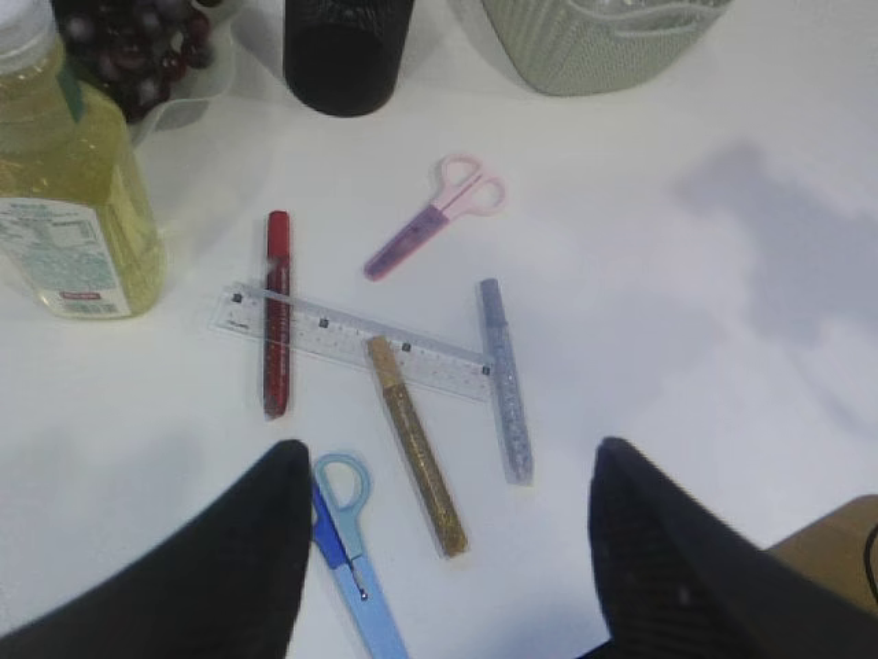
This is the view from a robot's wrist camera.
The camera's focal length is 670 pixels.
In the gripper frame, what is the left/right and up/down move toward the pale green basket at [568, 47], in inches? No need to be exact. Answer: 3 in right, 3 in up
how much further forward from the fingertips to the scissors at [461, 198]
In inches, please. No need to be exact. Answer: 14 in
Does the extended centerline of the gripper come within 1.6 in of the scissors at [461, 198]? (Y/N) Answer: Y
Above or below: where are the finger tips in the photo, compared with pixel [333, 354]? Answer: below
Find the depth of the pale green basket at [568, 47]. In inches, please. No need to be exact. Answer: 18 in
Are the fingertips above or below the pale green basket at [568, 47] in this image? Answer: below
